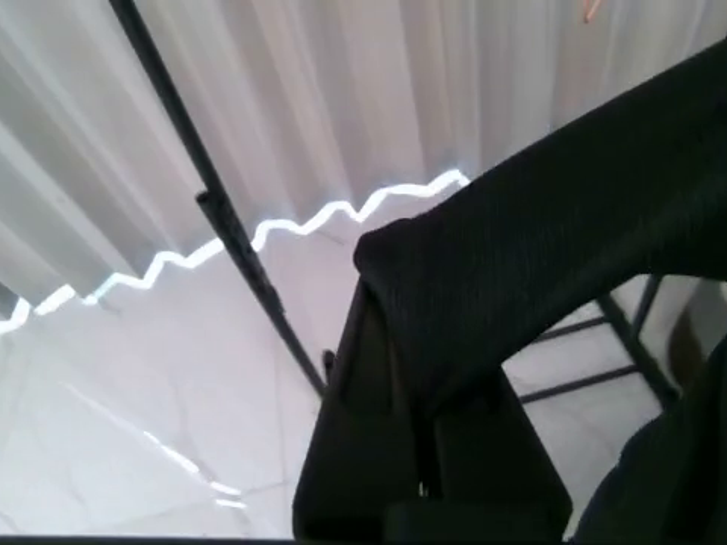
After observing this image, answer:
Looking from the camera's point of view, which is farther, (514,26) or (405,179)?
(405,179)

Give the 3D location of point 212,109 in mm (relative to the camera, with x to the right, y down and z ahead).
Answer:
(-390, -421, 1264)

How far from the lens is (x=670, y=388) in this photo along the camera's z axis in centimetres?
109.3

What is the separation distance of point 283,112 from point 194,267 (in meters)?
0.574

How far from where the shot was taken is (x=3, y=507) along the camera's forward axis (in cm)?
115.8

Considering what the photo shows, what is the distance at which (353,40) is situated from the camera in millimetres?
1212

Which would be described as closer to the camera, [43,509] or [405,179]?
[43,509]

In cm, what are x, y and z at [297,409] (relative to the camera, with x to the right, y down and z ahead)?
(-16.3, 33.7, 120.5)

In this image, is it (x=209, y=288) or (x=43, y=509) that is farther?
(x=209, y=288)

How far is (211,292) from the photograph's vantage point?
1477mm

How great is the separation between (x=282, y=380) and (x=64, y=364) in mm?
668

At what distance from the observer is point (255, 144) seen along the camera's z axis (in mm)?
1373

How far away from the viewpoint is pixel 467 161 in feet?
5.136

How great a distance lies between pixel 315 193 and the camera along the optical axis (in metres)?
1.564

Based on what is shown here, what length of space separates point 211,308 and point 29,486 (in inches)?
24.37

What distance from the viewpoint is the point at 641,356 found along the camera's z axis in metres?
1.150

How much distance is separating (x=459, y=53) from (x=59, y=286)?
4.612ft

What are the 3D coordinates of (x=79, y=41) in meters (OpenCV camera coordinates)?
(-0.621, -0.505, 1.057)

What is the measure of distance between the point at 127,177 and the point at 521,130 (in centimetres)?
117.5

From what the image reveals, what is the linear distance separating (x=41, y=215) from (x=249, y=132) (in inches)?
24.62

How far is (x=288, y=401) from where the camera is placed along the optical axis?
1223mm
